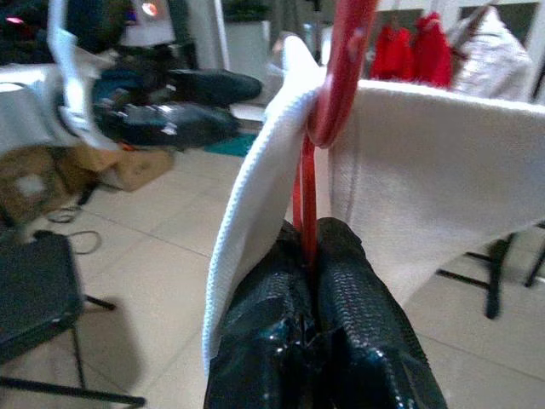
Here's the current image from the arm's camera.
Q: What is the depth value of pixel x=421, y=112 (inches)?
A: 3.1 inches
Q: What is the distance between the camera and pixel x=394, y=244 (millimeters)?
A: 114 millimeters
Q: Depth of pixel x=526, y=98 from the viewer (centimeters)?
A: 80.1 centimeters
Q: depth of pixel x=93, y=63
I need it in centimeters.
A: 23.4 centimeters
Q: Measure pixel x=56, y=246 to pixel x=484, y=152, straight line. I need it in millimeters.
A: 1044 millimeters
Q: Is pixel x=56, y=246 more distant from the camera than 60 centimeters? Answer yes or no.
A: yes
